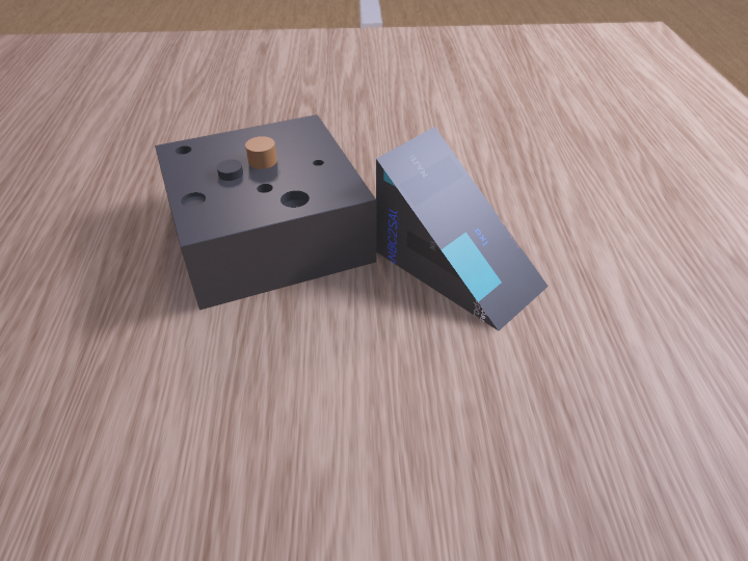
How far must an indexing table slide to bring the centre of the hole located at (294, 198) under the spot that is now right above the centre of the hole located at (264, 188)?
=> Roughly 1.2in.
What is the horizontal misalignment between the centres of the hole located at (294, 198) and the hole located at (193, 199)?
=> Roughly 3.1in.
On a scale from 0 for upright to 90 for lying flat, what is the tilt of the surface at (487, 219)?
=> Roughly 54 degrees.
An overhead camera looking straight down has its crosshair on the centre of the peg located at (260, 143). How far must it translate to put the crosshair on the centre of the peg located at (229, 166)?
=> Roughly 1.2in.
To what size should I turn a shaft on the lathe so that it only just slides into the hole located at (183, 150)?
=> Roughly 0.6in.
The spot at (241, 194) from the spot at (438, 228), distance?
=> Roughly 6.2in.
